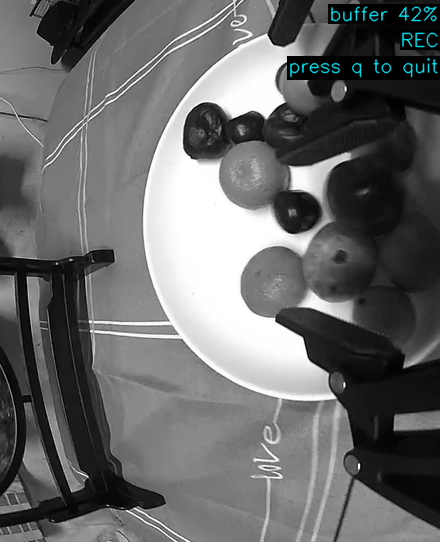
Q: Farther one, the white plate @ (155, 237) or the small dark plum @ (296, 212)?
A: The white plate, by depth.
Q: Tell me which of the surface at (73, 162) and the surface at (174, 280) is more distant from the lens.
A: The surface at (73, 162).
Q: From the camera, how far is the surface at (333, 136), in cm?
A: It's roughly 8.1 centimeters from the lens.
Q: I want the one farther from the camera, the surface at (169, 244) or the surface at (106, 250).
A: That's the surface at (106, 250).
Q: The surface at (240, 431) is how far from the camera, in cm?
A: That's 22.3 centimeters.
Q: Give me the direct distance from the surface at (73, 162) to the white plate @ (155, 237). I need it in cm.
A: Close to 27.5 centimeters.
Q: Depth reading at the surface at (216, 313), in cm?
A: I'd estimate 22.6 centimeters.
